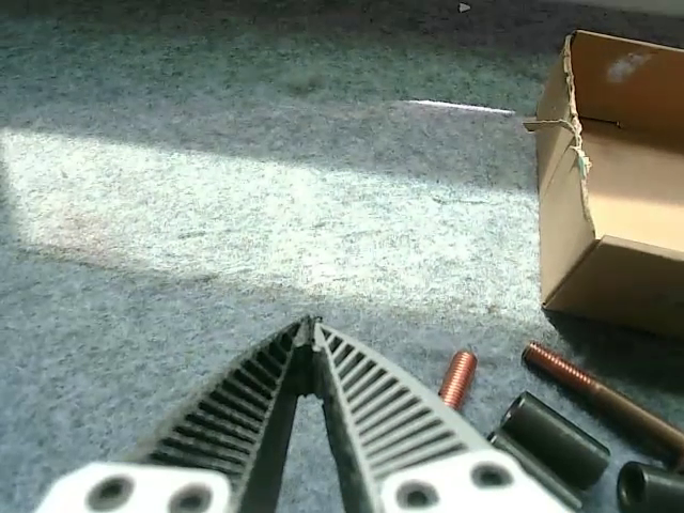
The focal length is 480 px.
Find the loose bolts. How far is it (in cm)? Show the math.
Position in the image: (459, 376)
Edges: (446, 373), (471, 384)
Span in the image = sqrt((471 - 446)^2 + (384 - 373)^2) = 27 px
True span: about 1.0 cm
Distance = focal length * true span / span in the image = 480 * 1.0 / 27 = 17.8 cm
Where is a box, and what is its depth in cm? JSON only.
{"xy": [615, 246], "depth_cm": 17.8}
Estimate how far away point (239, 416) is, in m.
0.09
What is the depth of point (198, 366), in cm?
19.5
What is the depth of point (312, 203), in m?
0.25
